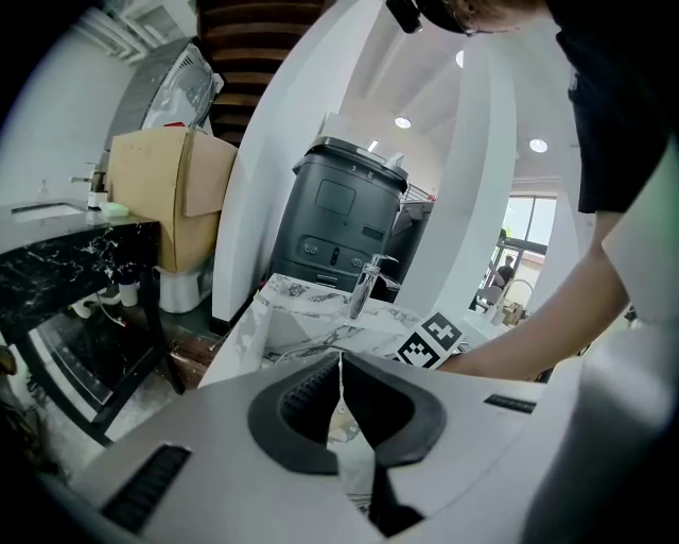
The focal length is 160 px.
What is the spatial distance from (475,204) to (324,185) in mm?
585

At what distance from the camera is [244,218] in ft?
1.910

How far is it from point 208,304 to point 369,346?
3.322 ft

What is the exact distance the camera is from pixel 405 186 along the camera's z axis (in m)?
0.689

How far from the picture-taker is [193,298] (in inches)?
29.35

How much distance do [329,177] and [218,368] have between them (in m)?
0.714

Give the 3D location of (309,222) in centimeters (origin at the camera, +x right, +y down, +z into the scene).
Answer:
(-13.0, -22.2, 67.1)

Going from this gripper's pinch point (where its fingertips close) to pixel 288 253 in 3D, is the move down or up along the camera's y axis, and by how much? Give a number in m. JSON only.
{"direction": "up", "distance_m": 0.146}

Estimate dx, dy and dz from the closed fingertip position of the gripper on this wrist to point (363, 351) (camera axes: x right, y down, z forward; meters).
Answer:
(0.056, 0.152, 0.289)

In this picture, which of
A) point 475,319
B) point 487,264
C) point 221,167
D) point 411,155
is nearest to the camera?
point 221,167

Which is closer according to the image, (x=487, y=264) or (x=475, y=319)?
(x=487, y=264)

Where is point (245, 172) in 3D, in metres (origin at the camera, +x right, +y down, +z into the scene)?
(-0.356, -0.385, 0.501)

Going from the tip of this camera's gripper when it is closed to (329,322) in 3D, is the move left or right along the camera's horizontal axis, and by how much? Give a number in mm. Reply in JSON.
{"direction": "left", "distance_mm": 31}

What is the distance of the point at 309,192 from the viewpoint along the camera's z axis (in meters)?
0.643

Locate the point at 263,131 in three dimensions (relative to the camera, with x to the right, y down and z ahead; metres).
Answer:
(-0.289, -0.545, 0.459)

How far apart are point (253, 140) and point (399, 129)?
5.154m

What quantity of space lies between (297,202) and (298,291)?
0.454 metres

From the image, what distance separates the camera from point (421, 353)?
0.645 feet

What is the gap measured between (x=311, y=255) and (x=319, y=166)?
39.5 centimetres

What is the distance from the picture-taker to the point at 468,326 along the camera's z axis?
597mm

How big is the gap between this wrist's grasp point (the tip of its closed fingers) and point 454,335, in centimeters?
18.3

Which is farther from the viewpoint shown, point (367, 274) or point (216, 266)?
point (216, 266)

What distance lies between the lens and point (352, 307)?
393mm

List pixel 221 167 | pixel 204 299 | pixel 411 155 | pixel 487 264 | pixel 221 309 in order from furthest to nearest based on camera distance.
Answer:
pixel 411 155, pixel 204 299, pixel 221 309, pixel 487 264, pixel 221 167

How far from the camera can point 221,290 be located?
24.71 inches

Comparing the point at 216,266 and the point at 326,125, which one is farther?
the point at 326,125

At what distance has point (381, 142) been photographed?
3.634m
